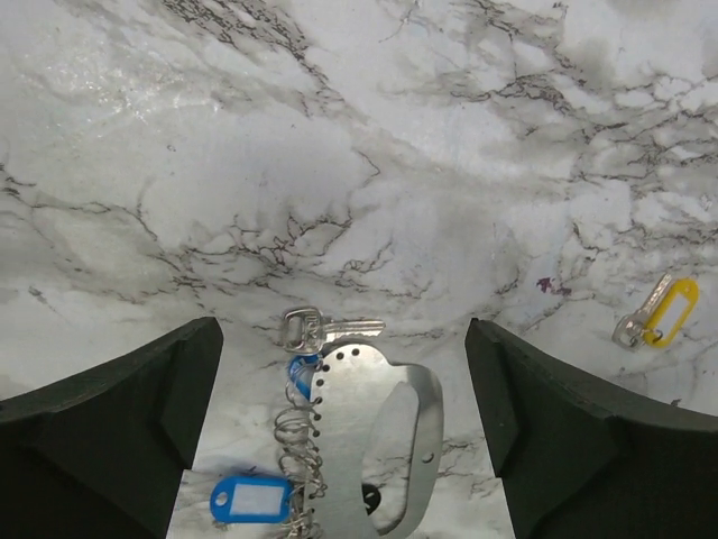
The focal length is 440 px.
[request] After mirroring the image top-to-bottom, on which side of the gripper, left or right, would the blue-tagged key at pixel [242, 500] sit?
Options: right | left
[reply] left
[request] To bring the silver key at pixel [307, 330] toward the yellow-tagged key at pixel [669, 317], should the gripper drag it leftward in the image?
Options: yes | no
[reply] no
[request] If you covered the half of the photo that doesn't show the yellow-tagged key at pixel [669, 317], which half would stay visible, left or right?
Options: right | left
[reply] right
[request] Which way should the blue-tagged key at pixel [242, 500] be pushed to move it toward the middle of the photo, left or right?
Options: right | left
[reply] right
